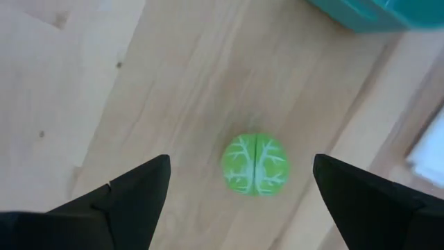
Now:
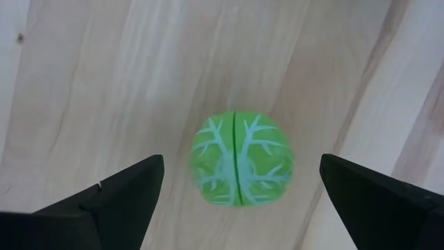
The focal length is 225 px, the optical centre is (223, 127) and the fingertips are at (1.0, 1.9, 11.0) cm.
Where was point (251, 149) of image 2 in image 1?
[265, 160]
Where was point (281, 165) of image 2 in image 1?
[281, 173]
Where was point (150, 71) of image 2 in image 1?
[200, 96]
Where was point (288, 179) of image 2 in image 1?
[286, 178]
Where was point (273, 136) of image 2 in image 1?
[279, 154]
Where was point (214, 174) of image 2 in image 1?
[239, 173]
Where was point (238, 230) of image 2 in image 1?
[248, 210]
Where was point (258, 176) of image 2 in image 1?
[267, 177]
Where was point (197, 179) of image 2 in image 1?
[227, 174]
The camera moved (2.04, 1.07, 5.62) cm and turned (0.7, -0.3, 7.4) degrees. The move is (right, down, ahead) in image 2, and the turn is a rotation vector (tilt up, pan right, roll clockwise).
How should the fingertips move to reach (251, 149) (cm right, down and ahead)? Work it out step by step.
Match in image 1: (265, 160)
Lens distortion: small, but the point shifts too little to triangulate reliably
Estimated depth ≈ 9.4 cm
Right of the camera = (x − centre x) × depth / focal length = (251 − 223) × 9.4 / 225 = 1.2 cm
Down from the camera = (y − centre y) × depth / focal length = (149 − 127) × 9.4 / 225 = 0.9 cm
Offset = (right, down, depth) − fingertips = (1.2, 0.9, 9.4) − (1.0, 1.9, 11.0) = (0.2, -1.0, -1.6) cm
Is that point where the fingertips would close? maybe
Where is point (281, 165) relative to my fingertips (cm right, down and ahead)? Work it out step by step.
Match in image 1: (281, 173)
Lens distortion: small
With the camera's turn undone = (281, 173) rotated by (-0.7, 0.3, -7.4) degrees = (288, 168)
Shift in x = 288 − 281 = 7 px, too small to triangulate
Estimated depth ≈ 9.6 cm
Right of the camera = (x − centre x) × depth / focal length = (281 − 223) × 9.6 / 225 = 2.5 cm
Down from the camera = (y − centre y) × depth / focal length = (165 − 127) × 9.6 / 225 = 1.6 cm
Offset = (right, down, depth) − fingertips = (2.5, 1.6, 9.6) − (1.0, 1.9, 11.0) = (1.5, -0.3, -1.4) cm
Is that point where the fingertips would close? yes
